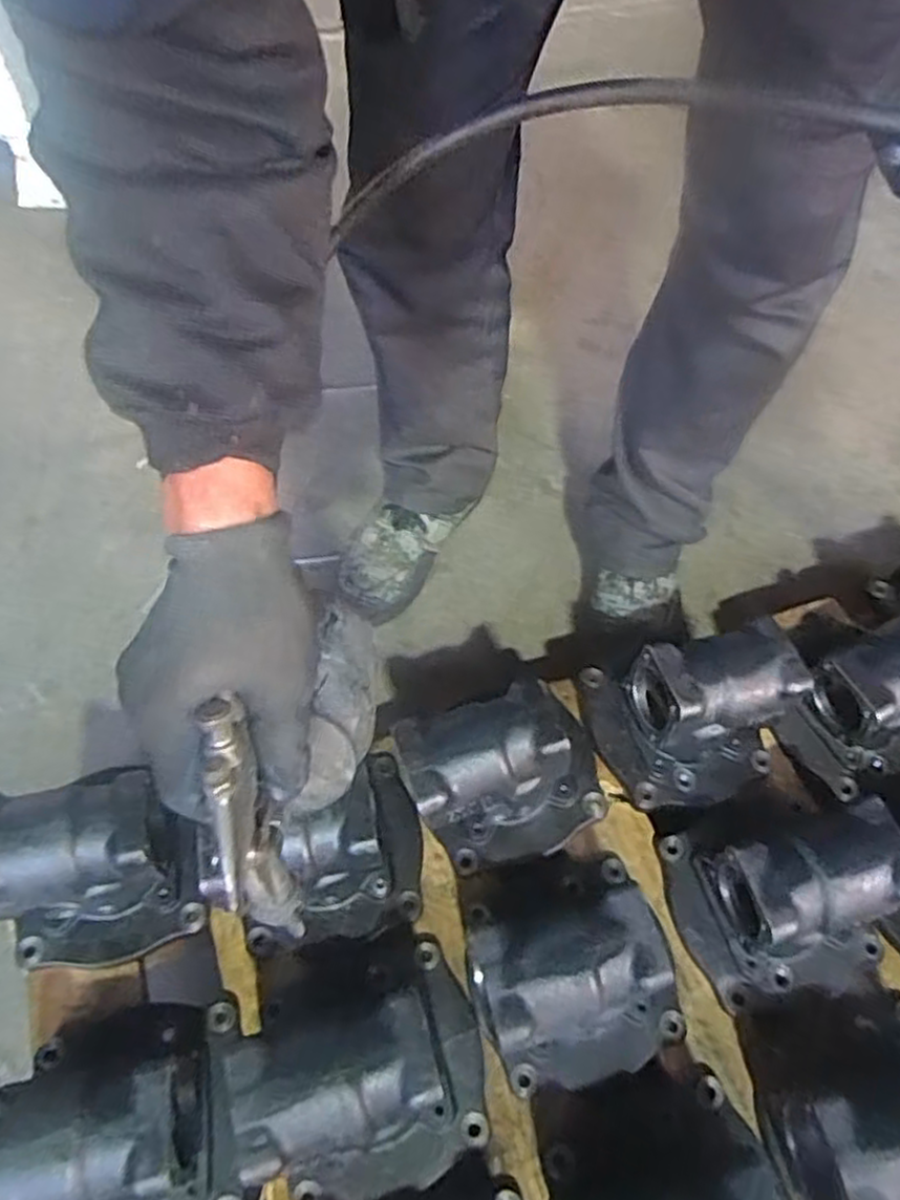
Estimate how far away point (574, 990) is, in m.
0.491
